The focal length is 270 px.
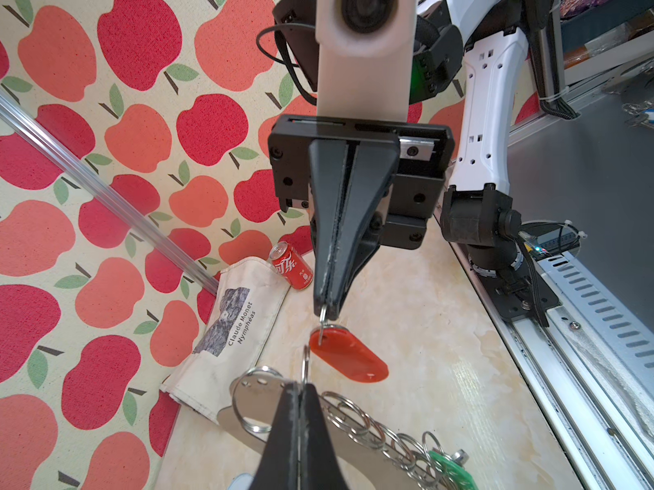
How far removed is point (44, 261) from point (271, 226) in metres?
0.538

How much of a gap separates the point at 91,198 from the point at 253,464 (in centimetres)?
74.2

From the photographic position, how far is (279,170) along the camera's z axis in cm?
16.5

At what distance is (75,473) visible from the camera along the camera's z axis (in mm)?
479

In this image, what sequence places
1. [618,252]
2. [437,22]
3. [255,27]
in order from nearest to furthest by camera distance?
[437,22], [618,252], [255,27]

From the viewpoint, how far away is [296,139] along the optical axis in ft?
0.481

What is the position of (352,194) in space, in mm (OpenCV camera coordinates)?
(11, -23, 130)

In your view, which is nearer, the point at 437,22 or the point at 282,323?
the point at 437,22

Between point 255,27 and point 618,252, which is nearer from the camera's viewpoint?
point 618,252

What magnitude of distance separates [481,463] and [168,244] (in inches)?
34.27

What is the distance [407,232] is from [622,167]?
51.5 cm

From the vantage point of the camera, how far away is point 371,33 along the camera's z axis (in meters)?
0.106

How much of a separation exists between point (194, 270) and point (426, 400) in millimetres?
768

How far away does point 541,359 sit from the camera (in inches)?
14.74

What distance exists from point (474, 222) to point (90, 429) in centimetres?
79.3

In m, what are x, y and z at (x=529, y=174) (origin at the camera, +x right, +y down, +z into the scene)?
(0.376, -0.124, 0.559)

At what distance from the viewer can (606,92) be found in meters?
0.587

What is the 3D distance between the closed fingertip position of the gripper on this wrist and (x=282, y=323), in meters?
0.584

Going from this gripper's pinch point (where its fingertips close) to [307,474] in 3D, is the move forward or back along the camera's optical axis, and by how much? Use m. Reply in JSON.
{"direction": "back", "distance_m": 0.034}

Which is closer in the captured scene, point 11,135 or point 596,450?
point 596,450

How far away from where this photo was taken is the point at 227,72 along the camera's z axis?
22.10 inches

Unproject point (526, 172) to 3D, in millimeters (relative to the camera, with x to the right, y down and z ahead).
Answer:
(376, -131, 567)

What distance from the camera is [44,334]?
20.10 inches

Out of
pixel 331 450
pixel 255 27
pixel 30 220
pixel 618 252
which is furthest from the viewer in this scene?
pixel 30 220

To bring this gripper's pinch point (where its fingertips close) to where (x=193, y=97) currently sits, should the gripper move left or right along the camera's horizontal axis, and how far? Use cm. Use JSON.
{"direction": "left", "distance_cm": 29.2}

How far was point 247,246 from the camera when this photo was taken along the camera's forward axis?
2.806ft

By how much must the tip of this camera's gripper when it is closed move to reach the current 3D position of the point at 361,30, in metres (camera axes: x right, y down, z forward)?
(0.024, -0.126, 0.011)
